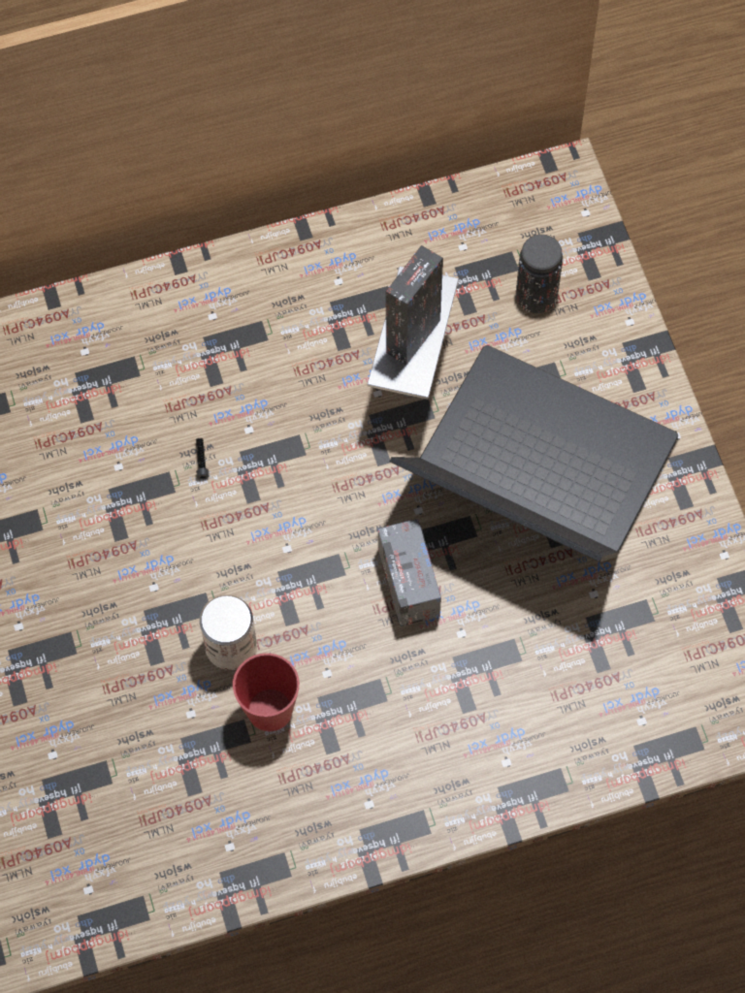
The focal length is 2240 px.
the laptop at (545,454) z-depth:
3.28 meters
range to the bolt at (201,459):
3.28 meters
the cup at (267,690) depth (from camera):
3.14 meters
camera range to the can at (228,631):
3.07 meters
